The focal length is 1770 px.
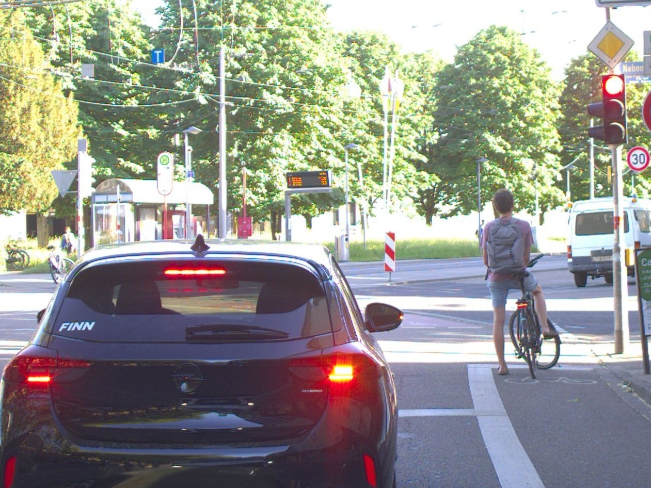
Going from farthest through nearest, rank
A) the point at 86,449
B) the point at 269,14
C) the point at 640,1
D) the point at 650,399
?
the point at 269,14 > the point at 640,1 > the point at 650,399 > the point at 86,449

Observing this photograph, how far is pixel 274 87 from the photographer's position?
245ft

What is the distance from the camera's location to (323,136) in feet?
261

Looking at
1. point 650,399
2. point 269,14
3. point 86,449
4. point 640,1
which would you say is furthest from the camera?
point 269,14

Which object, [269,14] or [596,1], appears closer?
[596,1]

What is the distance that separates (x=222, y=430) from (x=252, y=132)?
69192mm

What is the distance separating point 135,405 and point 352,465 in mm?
887

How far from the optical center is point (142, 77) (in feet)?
256

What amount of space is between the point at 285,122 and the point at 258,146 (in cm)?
174

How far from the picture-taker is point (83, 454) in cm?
690

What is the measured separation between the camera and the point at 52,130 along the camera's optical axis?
6339 centimetres

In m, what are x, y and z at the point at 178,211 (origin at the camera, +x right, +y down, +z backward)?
(-5.29, -1.17, -63.53)

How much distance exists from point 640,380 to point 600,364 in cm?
258

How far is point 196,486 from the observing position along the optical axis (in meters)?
6.92

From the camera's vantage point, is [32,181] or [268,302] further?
[32,181]

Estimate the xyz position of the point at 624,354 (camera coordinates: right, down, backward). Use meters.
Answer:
(3.52, 1.29, -20.87)

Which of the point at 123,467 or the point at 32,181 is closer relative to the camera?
the point at 123,467

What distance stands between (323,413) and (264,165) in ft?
228

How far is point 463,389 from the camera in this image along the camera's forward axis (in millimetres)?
16411

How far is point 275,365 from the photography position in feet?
22.9

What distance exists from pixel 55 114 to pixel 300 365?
56810mm

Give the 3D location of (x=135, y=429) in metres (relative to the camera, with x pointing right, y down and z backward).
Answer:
(-0.75, 0.73, -6.97)

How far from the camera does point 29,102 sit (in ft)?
205
